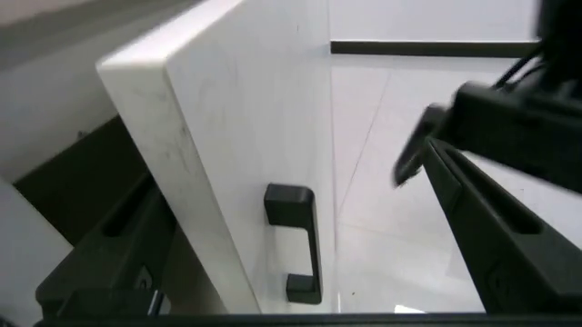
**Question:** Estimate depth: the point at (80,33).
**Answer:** ~15.1 cm

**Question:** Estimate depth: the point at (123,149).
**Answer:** ~19.8 cm

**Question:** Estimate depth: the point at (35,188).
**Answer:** ~15.2 cm

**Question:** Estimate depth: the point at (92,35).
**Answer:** ~15.7 cm

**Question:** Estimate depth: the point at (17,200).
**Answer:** ~14.6 cm

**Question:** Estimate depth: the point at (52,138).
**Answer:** ~15.5 cm

